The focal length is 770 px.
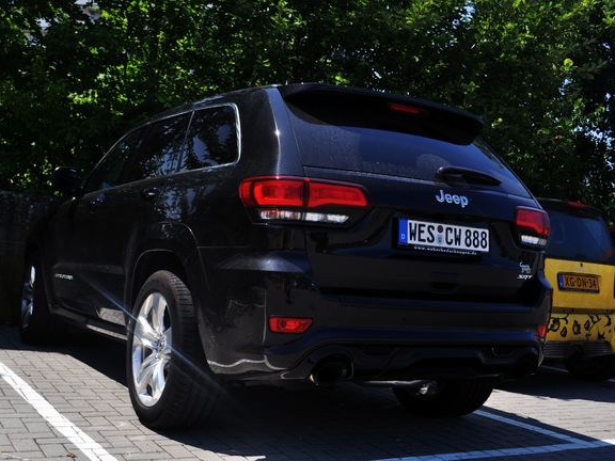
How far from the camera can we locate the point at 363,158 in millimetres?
3844

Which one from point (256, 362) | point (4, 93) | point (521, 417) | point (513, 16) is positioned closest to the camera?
point (256, 362)

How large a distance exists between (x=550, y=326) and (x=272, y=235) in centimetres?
383

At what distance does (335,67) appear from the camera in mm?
10668

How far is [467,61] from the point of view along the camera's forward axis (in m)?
10.8

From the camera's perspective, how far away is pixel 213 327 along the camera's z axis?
149 inches

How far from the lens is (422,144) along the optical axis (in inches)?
164

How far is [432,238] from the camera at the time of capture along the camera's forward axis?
12.5 ft

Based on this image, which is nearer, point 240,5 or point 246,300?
point 246,300

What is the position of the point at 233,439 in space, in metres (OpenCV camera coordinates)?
(-0.41, 1.16, 4.25)

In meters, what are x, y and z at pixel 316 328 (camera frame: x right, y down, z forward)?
(0.04, 0.45, 3.49)

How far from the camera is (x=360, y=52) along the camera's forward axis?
10788mm

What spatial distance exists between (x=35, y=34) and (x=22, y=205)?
2233mm

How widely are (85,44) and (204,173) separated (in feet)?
19.2

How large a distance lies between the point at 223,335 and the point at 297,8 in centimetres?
795

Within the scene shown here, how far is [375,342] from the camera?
3597 millimetres

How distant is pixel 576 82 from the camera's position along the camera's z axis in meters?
13.5

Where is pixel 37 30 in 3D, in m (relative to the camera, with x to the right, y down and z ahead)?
(-3.35, -2.49, 9.48)

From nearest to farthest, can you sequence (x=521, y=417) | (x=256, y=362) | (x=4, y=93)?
(x=256, y=362) → (x=521, y=417) → (x=4, y=93)

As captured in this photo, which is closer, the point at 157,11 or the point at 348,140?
the point at 348,140

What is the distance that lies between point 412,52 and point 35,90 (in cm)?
501

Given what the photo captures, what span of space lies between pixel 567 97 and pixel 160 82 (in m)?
6.10

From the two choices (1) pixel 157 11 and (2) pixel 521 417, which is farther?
(1) pixel 157 11
